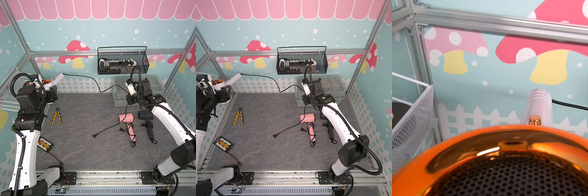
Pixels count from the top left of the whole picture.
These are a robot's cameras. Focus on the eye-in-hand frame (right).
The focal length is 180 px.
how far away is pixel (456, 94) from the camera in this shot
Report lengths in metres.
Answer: The depth is 0.586 metres.
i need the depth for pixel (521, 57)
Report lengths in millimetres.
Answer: Estimated at 492 millimetres.
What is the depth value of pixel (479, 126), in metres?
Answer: Its depth is about 0.644 metres.
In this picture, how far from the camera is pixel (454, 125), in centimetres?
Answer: It's about 65.8 centimetres away.
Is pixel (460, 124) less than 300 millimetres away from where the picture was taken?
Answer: No.
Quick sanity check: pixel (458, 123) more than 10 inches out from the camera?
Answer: Yes.
